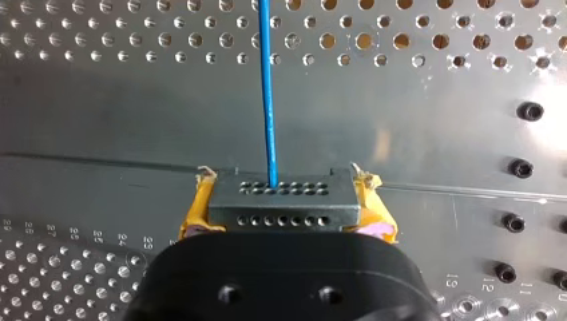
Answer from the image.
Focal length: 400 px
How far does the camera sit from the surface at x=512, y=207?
around 221 mm
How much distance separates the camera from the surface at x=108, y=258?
around 294 mm
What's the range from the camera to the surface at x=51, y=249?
around 305 mm
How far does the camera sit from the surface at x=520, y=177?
around 216 mm
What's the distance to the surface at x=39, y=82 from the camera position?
around 281 mm
